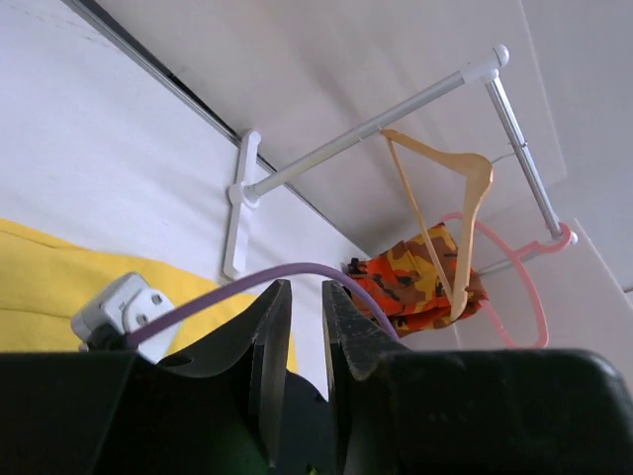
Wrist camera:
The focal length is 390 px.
What distance separates the point at (x=196, y=264) from the camera?
(1) 124.1 centimetres (2) 57.1 centimetres

2

Compare the point at (x=353, y=190) with the point at (x=340, y=104): which one is closer to the camera?
(1) the point at (x=340, y=104) (2) the point at (x=353, y=190)

1

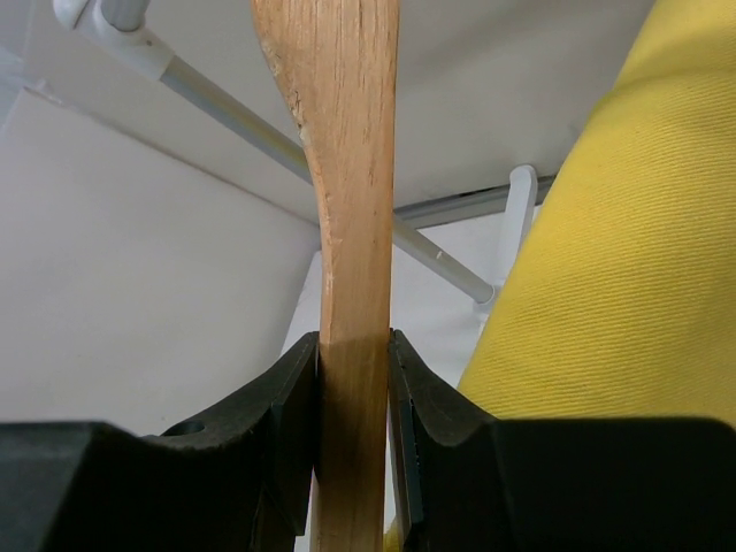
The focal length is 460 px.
What distance separates the point at (x=714, y=515) from the camera?
(1) 4.9 centimetres (2) 3.0 centimetres (3) 13.7 centimetres (4) 8.2 centimetres

2

Compare the point at (x=427, y=25) with the point at (x=251, y=116): which one is closer to the camera?
(1) the point at (x=251, y=116) (2) the point at (x=427, y=25)

1

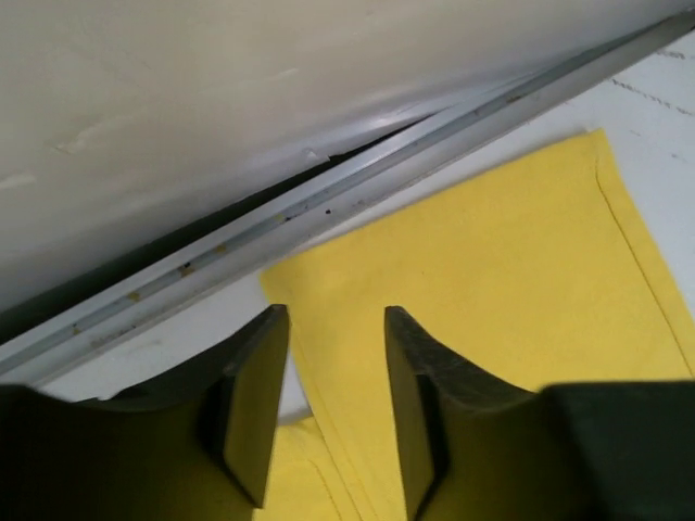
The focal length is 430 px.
What distance separates the point at (x=138, y=287) from the camera?
(1) 30.6 centimetres (2) 61.0 centimetres (3) 15.4 centimetres (4) 7.7 centimetres

1

Compare the point at (x=393, y=190) with the point at (x=390, y=66): which one is closer to the camera?
(1) the point at (x=393, y=190) (2) the point at (x=390, y=66)

2

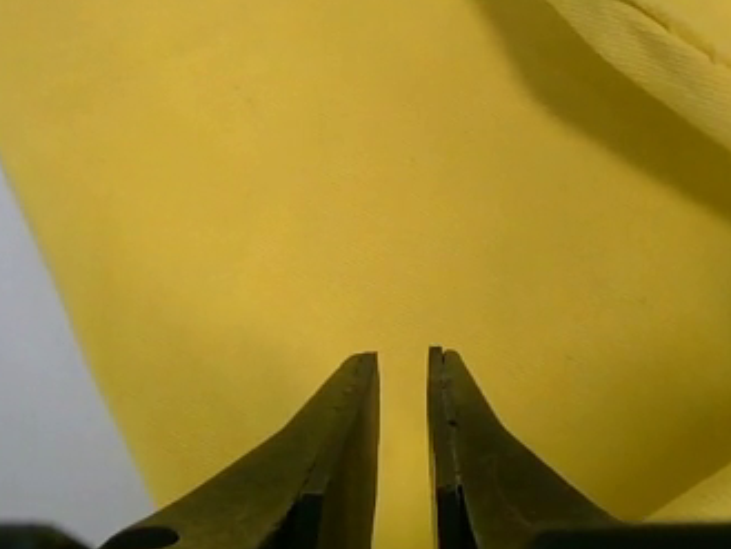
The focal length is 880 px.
What distance separates the point at (x=503, y=101) from the camera?
(1) 22.9 centimetres (2) 9.8 centimetres (3) 15.0 centimetres (4) 6.4 centimetres

1

Compare the point at (x=327, y=52) with the point at (x=729, y=401): which one is closer to the camera?
(1) the point at (x=729, y=401) (2) the point at (x=327, y=52)

1

